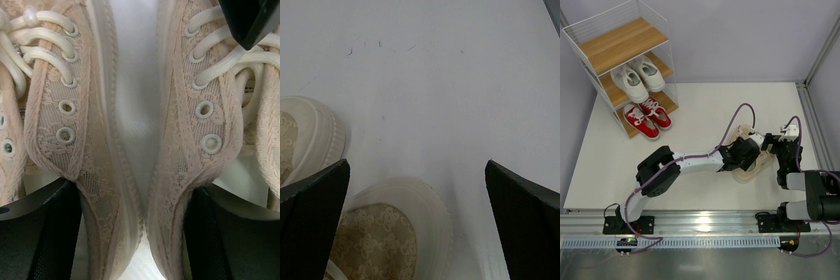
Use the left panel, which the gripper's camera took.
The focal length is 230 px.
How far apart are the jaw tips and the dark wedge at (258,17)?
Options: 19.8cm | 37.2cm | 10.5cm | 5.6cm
10.5cm
